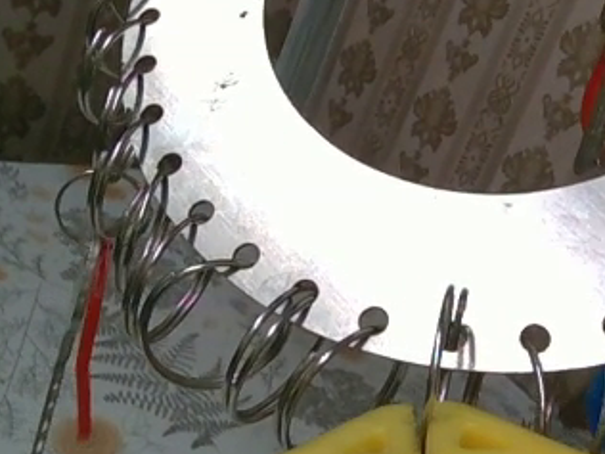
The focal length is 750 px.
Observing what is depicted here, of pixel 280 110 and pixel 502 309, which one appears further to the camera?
pixel 280 110

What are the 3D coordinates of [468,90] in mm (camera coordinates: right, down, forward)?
(175, -144, 771)

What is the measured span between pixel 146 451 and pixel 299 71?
0.582 metres

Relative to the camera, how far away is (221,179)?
12.5 cm

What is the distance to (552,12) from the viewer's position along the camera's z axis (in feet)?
2.263

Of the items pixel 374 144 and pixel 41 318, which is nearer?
pixel 41 318

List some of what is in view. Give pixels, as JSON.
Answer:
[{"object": "keyring", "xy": [370, 217]}]

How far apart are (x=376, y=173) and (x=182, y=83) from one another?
0.041 meters

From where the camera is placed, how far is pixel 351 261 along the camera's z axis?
11.4cm

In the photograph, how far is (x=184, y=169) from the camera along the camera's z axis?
12.8cm

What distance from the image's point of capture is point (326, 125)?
3.097 ft

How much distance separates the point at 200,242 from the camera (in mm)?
122

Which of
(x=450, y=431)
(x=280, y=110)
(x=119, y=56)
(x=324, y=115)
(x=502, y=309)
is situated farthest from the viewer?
(x=324, y=115)

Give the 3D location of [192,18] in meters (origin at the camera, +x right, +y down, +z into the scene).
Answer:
(-0.020, -0.039, 0.141)

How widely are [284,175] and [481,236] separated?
1.32 inches

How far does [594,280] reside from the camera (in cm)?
10.3

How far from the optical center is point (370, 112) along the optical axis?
885 millimetres

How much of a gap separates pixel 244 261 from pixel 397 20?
2.565 feet
